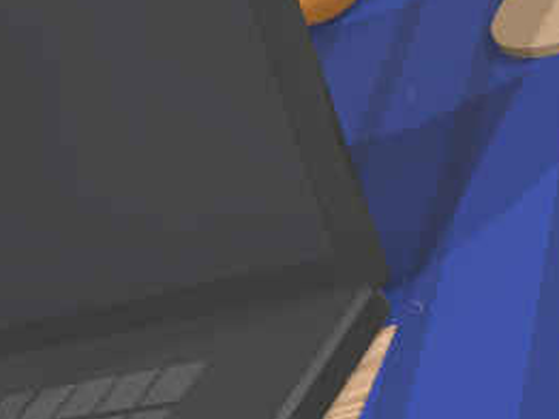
Estimate how far from the lens the surface at (551, 78) is. (in metres)
Answer: About 0.515 m.
Estimate how far from the lens the surface at (425, 103) is. (in metres)
Answer: About 0.558 m.
Estimate how far from the lens the surface at (114, 225) is. (in metres)
Answer: About 0.495 m.
Estimate how far from the lens the surface at (360, 137) is. (in metres)
Answer: About 0.566 m.
Estimate how far from the lens the surface at (243, 107) is. (in metres)
Answer: About 0.448 m.
Estimate how far from the lens the surface at (251, 118) is. (in metres)
Answer: About 0.447 m.
If I'm looking through this camera, how far away is the surface at (204, 216) (metres)?
Answer: About 0.470 m.
